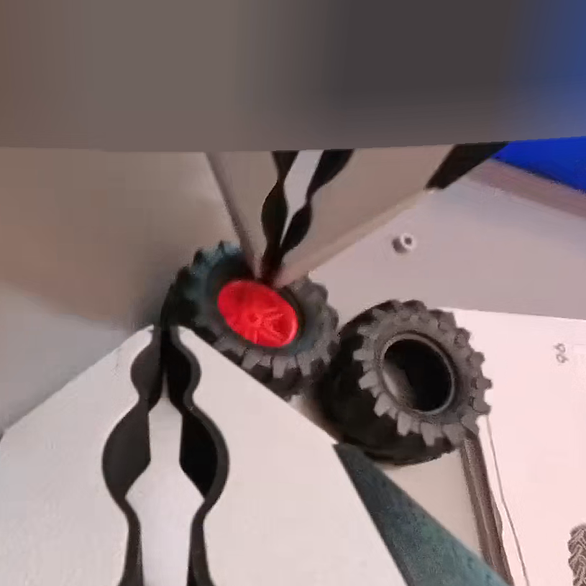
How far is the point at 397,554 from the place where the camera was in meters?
0.076

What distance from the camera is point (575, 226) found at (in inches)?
12.53

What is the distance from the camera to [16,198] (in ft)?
0.647

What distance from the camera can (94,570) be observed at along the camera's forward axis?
0.212 ft

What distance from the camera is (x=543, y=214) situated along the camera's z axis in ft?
1.026

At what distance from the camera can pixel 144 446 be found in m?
0.102

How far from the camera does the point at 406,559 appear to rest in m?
0.076

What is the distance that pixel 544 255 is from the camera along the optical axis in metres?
0.299
